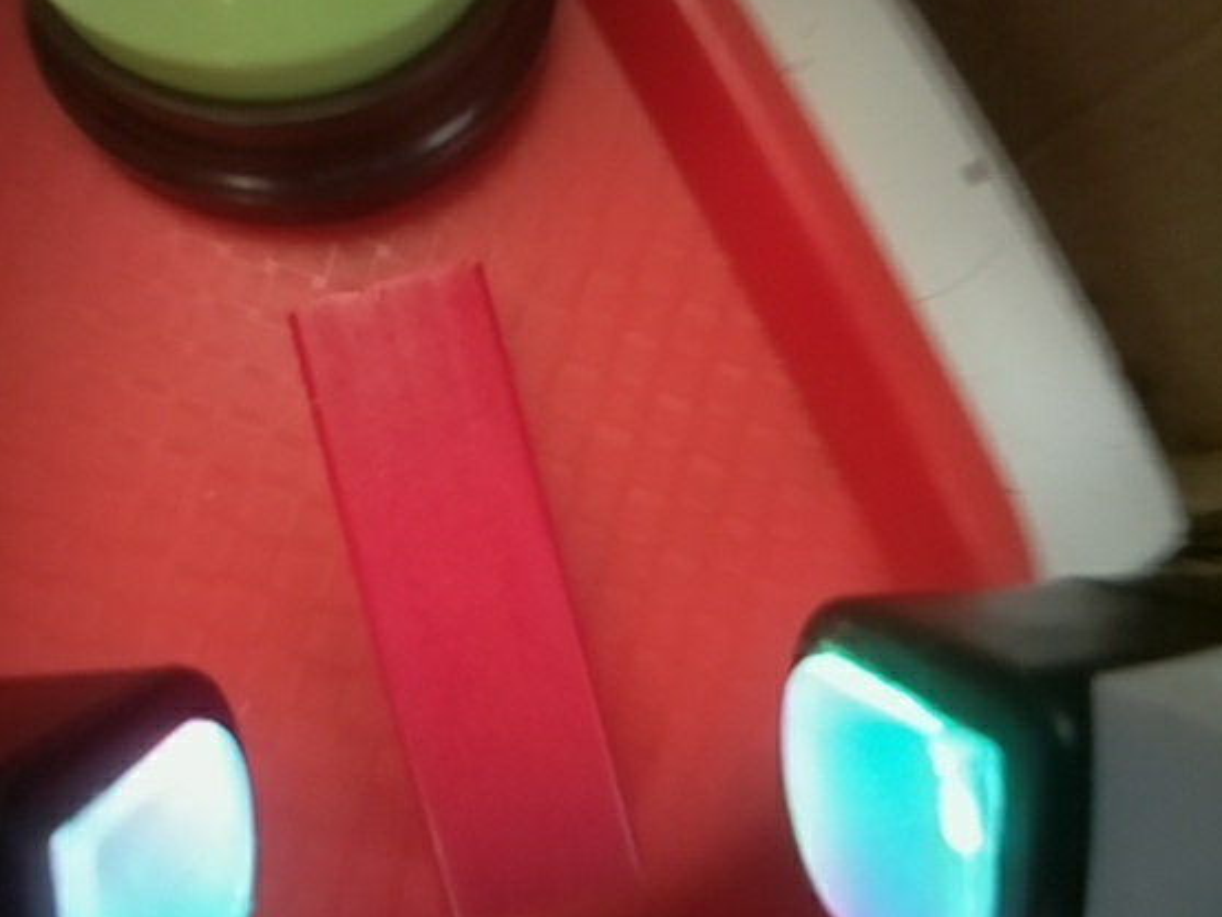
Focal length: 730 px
1. the depth at the green button near (268, 1)?
around 0.093 metres
2. the depth at the long thin red block near (465, 575)?
around 0.103 metres
3. how wide the long thin red block near (465, 575) is?
around 0.029 metres
4. Roughly how far is the green button near (268, 1) from the long thin red block near (465, 575) in the actual scene?
around 0.082 metres
